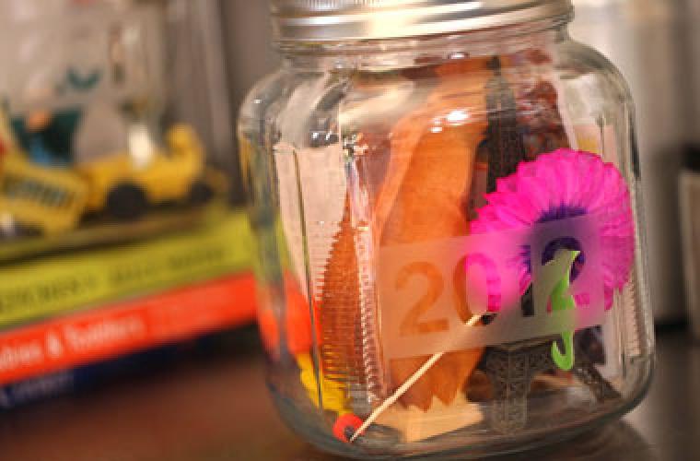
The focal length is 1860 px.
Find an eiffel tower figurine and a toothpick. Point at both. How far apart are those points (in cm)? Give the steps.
Eiffel tower figurine: at (537, 350), depth ≈ 67.0 cm
Toothpick: at (404, 387), depth ≈ 67.0 cm
Gap in the image plane ≈ 5.0 cm
Depth gap = 67.0 − 67.0 = 0.0 cm
Distance = √(gap in the image plane² + depth gap²) = √(5.0² + 0.0²) = 5.0 cm
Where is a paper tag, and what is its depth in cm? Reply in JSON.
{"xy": [485, 288], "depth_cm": 66.3}
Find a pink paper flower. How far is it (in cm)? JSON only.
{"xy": [565, 201], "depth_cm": 66.4}
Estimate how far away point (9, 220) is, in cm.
87.2
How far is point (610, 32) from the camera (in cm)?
79.9
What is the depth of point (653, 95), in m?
0.817
